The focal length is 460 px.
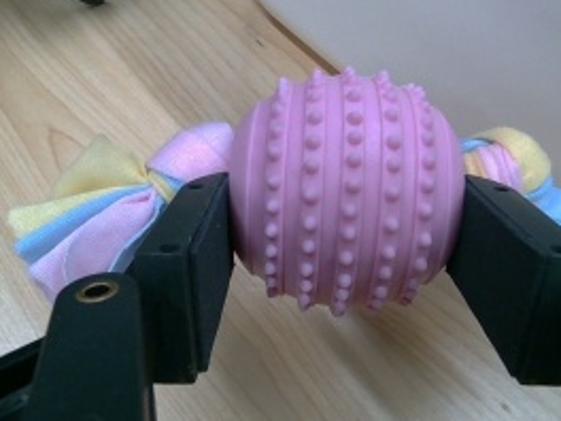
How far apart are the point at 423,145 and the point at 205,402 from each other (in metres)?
0.115

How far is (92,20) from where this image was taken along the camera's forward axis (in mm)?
242

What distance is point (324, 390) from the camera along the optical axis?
0.159 meters

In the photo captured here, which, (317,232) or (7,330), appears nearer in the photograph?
(317,232)

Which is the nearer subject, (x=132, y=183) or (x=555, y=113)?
(x=132, y=183)

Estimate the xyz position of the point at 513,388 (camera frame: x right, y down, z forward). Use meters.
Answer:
(0.082, 0.063, 0.161)

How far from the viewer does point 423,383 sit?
0.161m

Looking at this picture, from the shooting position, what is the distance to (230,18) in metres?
0.246

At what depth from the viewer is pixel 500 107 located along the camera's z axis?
15.2cm

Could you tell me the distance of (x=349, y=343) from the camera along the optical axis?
0.548 ft

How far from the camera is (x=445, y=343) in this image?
0.168 meters

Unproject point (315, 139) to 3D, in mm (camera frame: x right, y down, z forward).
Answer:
(7, -14, 88)

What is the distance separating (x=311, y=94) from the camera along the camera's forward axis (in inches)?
3.68

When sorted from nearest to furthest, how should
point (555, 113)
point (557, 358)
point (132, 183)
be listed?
point (557, 358) → point (132, 183) → point (555, 113)

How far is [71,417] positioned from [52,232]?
60mm

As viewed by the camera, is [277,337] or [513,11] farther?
[277,337]

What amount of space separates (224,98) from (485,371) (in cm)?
16.0

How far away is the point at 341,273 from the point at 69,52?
0.202 metres

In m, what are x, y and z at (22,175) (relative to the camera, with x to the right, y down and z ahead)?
(-0.107, -0.015, 0.197)

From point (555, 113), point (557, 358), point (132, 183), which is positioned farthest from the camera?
point (555, 113)

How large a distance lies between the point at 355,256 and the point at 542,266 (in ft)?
0.111

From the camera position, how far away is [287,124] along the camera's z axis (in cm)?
9.2

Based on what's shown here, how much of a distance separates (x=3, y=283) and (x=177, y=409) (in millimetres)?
80
